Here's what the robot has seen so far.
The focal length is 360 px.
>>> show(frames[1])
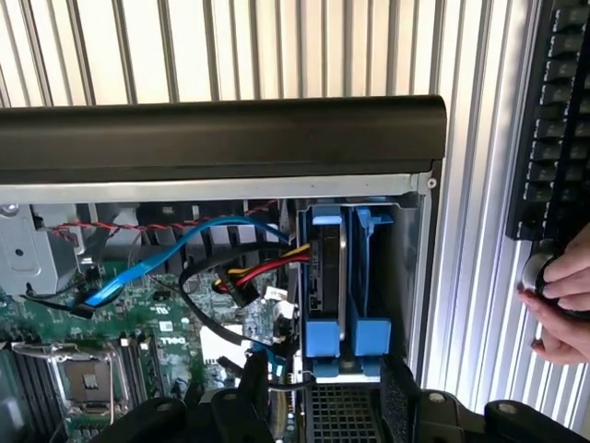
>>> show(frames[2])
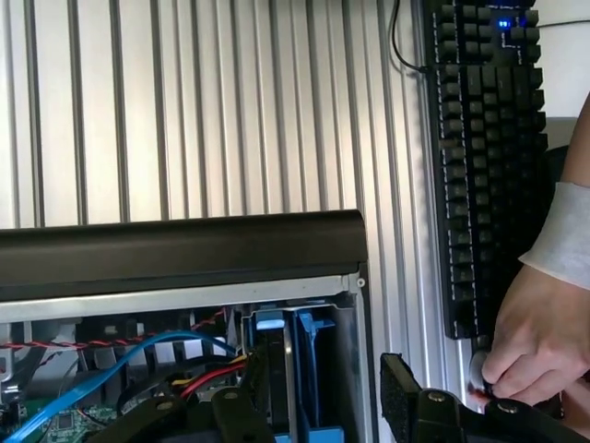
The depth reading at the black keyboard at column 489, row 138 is 374 mm.
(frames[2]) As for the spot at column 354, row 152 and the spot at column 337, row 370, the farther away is the spot at column 354, row 152.
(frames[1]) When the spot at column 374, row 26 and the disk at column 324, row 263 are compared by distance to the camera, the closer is the disk at column 324, row 263.
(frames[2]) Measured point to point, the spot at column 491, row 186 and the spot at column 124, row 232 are 347 mm apart.
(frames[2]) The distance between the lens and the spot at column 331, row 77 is 392 mm.
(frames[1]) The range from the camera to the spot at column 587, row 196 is 328 mm.
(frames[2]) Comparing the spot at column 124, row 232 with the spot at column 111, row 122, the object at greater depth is the spot at column 111, row 122.
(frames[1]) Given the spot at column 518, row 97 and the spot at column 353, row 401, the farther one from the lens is the spot at column 518, row 97.
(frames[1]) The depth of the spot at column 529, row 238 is 347 mm.
